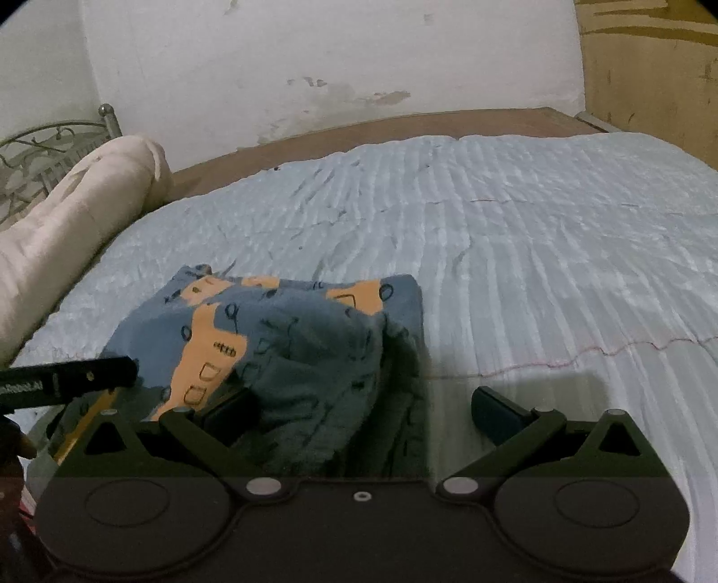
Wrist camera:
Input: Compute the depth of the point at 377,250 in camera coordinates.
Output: Roughly 28.5 centimetres
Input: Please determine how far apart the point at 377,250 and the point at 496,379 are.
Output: Roughly 16.5 centimetres
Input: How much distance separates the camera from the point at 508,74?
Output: Roughly 99.7 centimetres
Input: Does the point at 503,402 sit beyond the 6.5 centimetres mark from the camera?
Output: Yes
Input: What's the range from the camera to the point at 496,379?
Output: Roughly 15.3 centimetres
